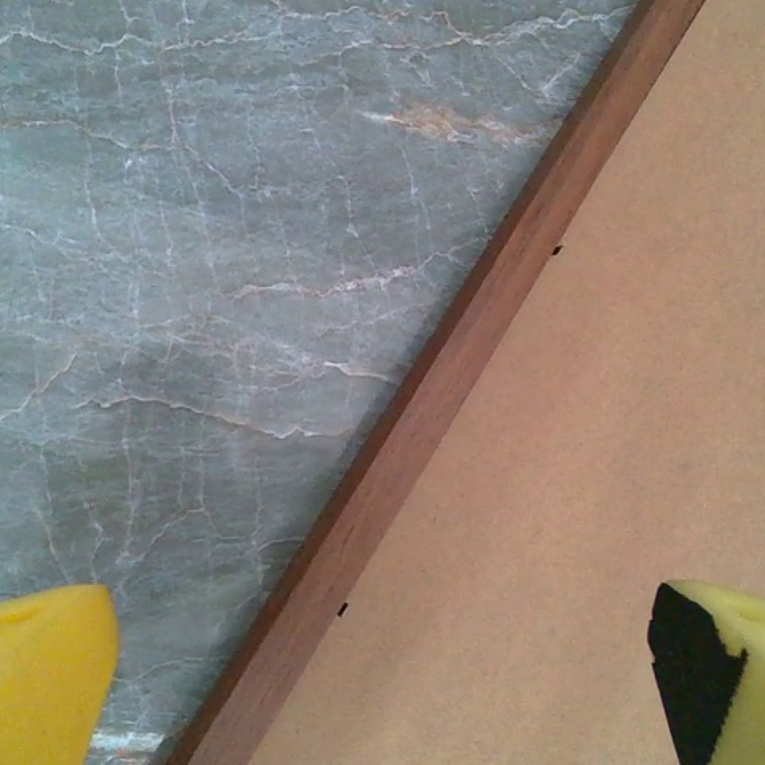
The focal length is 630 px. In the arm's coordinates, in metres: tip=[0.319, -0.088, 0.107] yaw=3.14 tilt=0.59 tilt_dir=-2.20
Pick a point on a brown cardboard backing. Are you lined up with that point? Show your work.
Brown cardboard backing: pixel (676, 415)
Where the gripper would land: (265, 509)
Error right in the image ≈ 0.152 m
Error up in the image ≈ 0.023 m
Image right, in the arm's axes = (cos(yaw), sin(yaw)) = (cos(3.14), sin(3.14)) = (-1.000, 0.002)
Image up, in the arm's axes = (-sin(yaw), cos(yaw)) = (-0.002, -1.000)
Move = error right * image right + error up * image up = 0.152 * (-1.000, 0.002) + 0.023 * (-0.002, -1.000) = (-0.152, -0.023) m
Target = tip + move = (0.319, -0.088) + (-0.152, -0.023) = (0.167, -0.111) m
Distance to move = sqrt((-0.152)^2 + (-0.023)^2) = 0.154 m
Lined up (within 0.02 m)? 0.154 >= 0.02, so no
